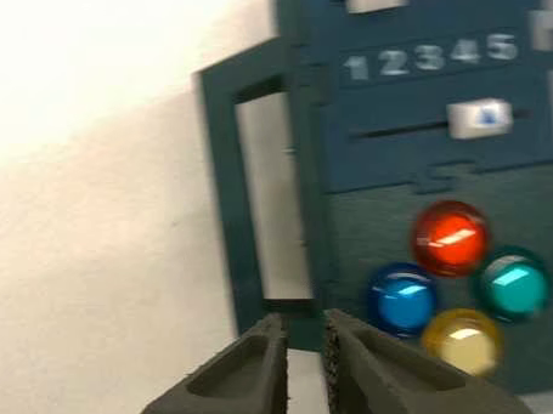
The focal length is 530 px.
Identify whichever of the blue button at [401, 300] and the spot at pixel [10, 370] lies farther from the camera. spot at pixel [10, 370]
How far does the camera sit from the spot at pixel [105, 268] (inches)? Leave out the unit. 12.1
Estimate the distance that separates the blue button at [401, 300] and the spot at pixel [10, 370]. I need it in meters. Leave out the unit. 0.241
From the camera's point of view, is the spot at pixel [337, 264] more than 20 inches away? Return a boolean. False
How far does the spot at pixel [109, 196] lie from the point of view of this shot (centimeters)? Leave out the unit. 30.5
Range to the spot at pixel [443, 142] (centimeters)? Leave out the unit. 21.9
